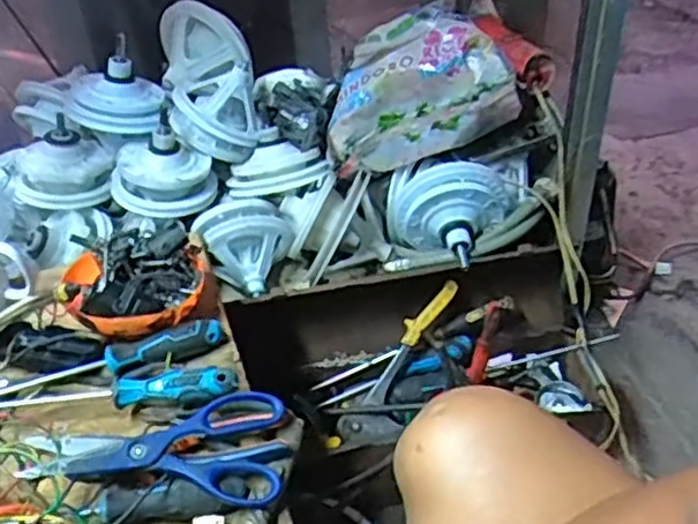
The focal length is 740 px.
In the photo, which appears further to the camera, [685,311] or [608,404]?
[685,311]

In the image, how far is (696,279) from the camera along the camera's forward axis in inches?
50.64

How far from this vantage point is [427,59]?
921mm

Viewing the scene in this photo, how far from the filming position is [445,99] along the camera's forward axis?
0.929m

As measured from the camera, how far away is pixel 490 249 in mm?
946

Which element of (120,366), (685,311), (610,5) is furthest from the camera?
(685,311)

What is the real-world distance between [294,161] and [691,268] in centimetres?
74.3

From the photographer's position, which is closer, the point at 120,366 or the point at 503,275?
the point at 120,366

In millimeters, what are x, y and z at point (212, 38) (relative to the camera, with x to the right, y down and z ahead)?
(-193, -317, 1057)

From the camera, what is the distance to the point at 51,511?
53.8 cm

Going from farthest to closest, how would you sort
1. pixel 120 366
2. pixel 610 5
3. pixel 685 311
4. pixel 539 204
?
pixel 685 311 > pixel 539 204 > pixel 610 5 > pixel 120 366

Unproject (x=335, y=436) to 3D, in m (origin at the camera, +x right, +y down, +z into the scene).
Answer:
(-0.017, 0.214, 0.903)

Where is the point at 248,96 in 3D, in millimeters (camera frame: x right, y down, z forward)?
(-139, -229, 1030)

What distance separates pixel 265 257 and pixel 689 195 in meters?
0.925

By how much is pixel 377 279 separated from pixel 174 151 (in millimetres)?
321

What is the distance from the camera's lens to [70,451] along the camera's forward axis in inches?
22.40

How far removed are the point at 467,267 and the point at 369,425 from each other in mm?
237

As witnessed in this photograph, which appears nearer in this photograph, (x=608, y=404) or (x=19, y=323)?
(x=19, y=323)

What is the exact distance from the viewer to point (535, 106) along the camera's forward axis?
0.995 m

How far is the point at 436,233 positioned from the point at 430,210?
0.110 ft

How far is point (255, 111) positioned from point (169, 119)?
0.393 feet

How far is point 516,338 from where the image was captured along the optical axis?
1030 mm

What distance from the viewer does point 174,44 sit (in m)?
1.089
